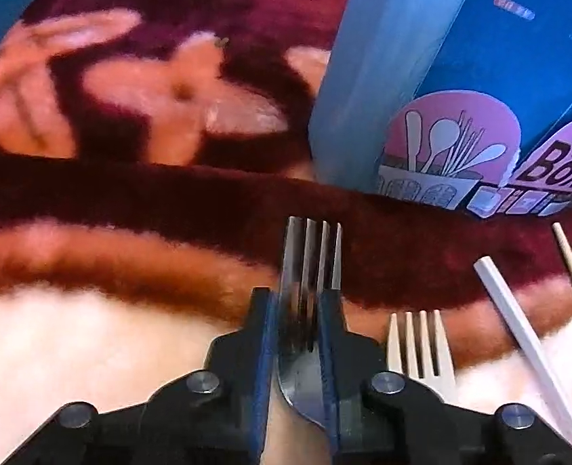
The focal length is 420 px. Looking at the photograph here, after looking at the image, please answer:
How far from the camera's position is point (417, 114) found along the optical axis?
0.136 meters

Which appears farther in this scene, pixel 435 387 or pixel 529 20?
pixel 435 387

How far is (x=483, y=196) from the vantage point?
168mm

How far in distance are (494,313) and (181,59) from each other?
19.2cm

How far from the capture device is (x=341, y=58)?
0.161 meters

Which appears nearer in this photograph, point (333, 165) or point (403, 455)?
point (403, 455)

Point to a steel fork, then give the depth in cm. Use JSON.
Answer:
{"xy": [309, 264], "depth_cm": 13.2}

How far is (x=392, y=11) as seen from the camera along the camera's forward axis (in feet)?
0.380

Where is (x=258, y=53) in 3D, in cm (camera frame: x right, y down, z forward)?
(-1.6, -10.0, 22.0)

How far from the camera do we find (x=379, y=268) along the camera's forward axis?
0.151 metres

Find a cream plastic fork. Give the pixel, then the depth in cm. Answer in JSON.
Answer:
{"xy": [419, 342], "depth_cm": 13.7}

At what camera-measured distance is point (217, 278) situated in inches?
5.40

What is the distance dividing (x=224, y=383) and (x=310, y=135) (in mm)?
145

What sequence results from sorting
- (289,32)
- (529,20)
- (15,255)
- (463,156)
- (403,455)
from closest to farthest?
(403,455)
(529,20)
(15,255)
(463,156)
(289,32)

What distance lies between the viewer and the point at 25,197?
0.447 ft

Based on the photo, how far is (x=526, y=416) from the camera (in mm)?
67

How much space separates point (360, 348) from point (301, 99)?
5.85 inches

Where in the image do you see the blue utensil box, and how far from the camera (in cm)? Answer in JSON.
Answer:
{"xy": [484, 95], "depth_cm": 12.4}

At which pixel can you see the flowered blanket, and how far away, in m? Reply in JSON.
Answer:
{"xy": [105, 108], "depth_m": 0.182}

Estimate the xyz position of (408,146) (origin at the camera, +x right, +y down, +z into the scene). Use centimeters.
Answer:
(4.6, -3.2, 14.9)

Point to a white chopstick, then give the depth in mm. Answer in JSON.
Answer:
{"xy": [520, 331], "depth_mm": 141}

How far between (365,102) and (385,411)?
10.9 cm
